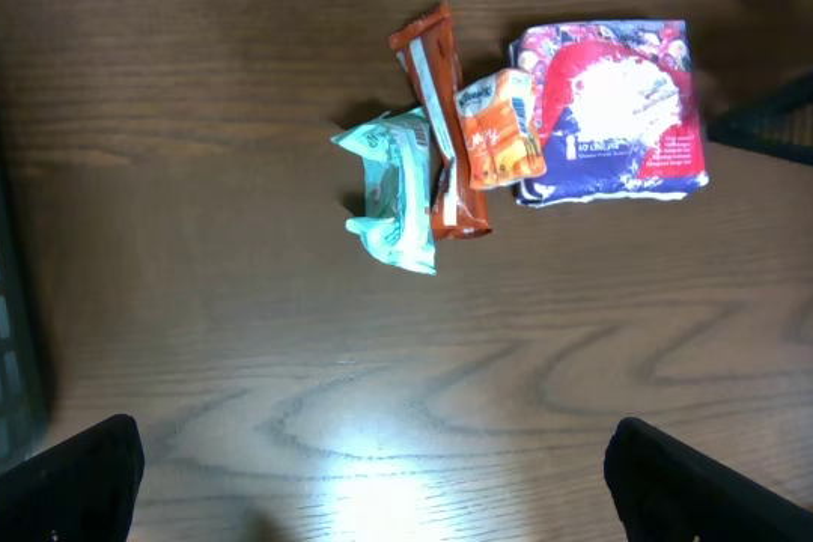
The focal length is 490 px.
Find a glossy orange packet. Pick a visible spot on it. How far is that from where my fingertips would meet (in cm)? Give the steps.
Where the fingertips would meet: pixel (367, 445), depth ≈ 9.5 cm
Glossy orange packet: pixel (496, 103), depth ≈ 32.4 cm
Forward = object depth − fingertip depth = 32.4 − 9.5 = 22.9 cm
Right of the fingertips ≈ 8.3 cm
Down from the fingertips ≈ -14.6 cm
Straight-line distance = √(forward² + right² + down²) = √(22.9² + 8.3² + (-14.6)²) = 28.4 cm
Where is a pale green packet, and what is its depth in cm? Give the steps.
Position in the image: (389, 140)
Edges: (378, 117), (404, 269)
Span in pixels = √((404 − 378)² + (269 − 117)²) = 154 px
Actual span ≈ 10.8 cm
Distance = focal length × actual span / span in pixels = 490 × 10.8 / 154 = 34.4 cm
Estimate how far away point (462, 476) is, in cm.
39.0
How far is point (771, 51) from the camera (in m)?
0.412
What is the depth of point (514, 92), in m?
0.324
